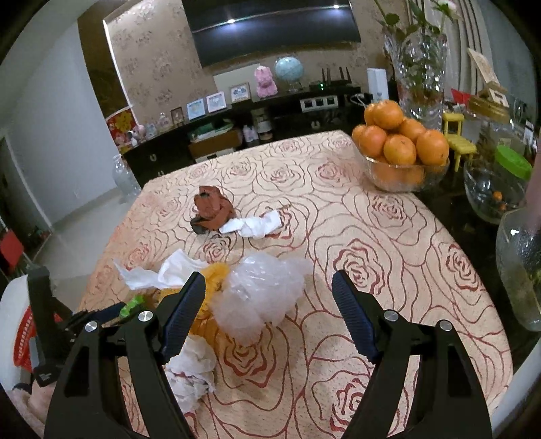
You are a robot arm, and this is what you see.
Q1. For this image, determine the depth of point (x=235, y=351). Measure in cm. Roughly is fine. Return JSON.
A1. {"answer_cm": 18}

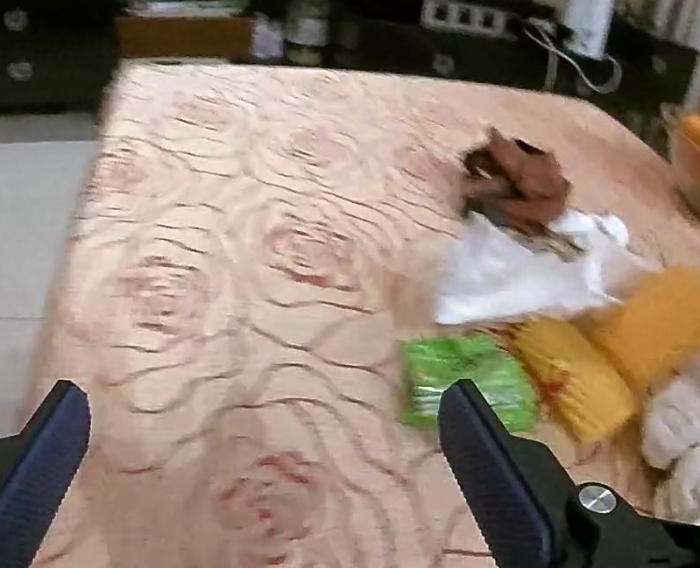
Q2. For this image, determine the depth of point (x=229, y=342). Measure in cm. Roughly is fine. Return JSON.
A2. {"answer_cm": 27}

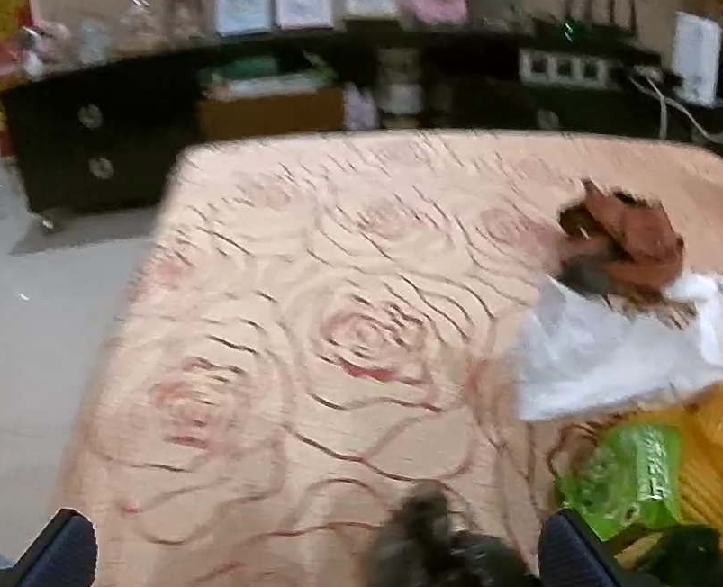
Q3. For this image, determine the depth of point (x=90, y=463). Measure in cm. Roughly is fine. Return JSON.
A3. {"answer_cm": 22}

